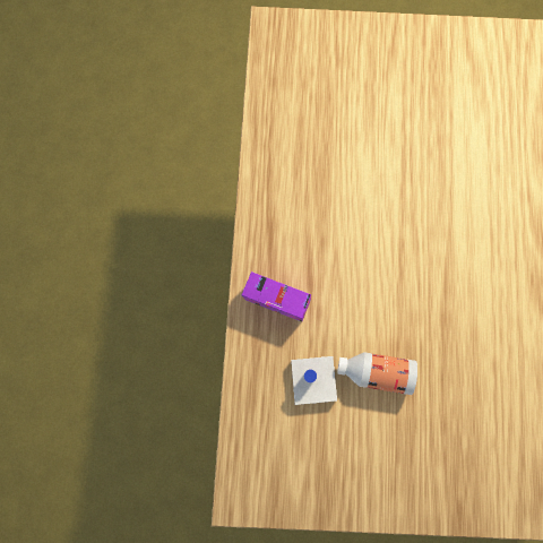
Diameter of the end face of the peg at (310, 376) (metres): 0.022
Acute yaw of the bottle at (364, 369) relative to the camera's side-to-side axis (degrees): 10
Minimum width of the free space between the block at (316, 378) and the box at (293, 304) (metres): 0.068
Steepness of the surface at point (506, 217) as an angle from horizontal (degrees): 0
